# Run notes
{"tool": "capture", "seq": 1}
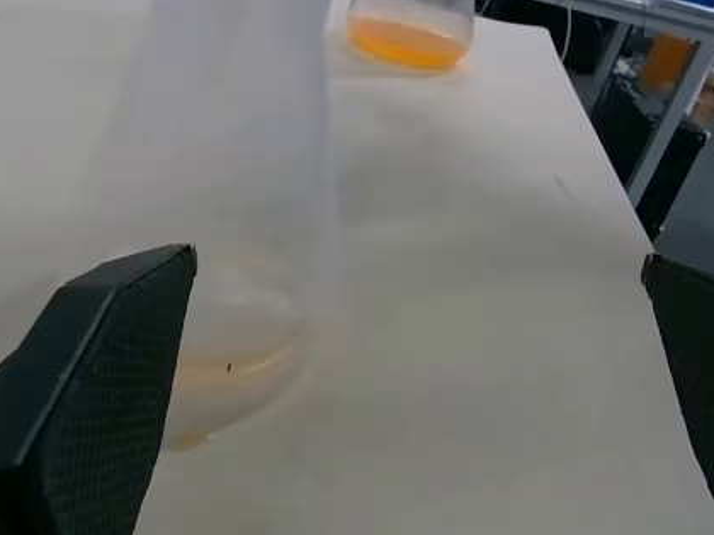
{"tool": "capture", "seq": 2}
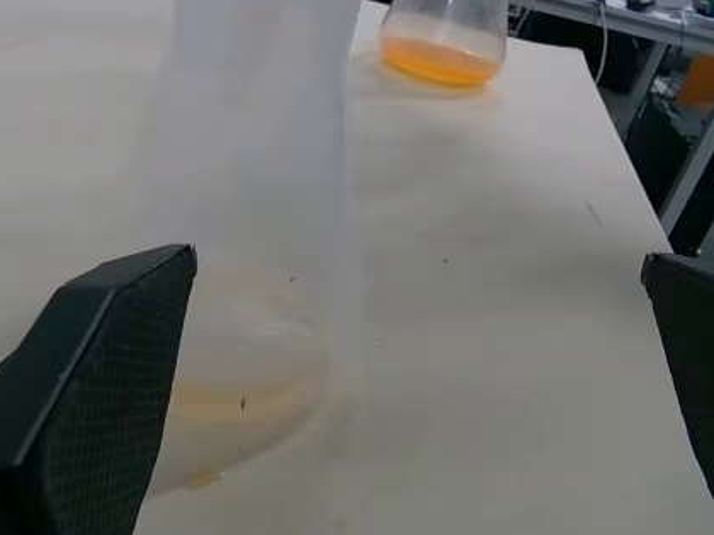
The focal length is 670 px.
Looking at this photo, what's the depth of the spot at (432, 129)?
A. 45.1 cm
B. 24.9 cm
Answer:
A. 45.1 cm
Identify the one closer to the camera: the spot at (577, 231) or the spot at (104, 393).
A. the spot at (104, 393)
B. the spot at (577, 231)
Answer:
A. the spot at (104, 393)
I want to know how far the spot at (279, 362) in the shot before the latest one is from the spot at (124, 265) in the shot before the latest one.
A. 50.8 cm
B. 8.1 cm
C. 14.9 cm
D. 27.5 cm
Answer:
C. 14.9 cm
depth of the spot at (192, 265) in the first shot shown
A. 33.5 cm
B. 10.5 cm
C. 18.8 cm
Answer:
B. 10.5 cm
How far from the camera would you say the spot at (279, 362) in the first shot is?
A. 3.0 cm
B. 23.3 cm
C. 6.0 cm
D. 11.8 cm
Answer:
B. 23.3 cm
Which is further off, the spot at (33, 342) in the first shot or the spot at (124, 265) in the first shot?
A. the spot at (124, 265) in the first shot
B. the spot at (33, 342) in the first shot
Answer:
A. the spot at (124, 265) in the first shot
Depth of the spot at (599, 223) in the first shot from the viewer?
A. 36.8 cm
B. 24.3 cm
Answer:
A. 36.8 cm
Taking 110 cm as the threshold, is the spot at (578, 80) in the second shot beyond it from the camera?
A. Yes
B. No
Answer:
B. No
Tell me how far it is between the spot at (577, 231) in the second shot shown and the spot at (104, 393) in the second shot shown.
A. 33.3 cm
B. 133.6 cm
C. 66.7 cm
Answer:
A. 33.3 cm
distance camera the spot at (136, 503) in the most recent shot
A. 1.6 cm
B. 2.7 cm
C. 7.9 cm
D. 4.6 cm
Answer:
C. 7.9 cm
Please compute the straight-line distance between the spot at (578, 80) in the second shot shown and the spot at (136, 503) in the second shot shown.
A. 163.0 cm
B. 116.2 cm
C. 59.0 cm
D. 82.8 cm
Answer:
C. 59.0 cm
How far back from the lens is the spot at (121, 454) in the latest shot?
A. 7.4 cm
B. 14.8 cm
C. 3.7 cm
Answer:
A. 7.4 cm
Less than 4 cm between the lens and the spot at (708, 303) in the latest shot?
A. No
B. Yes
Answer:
A. No
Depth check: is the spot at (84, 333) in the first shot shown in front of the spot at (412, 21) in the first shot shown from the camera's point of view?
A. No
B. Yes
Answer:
B. Yes
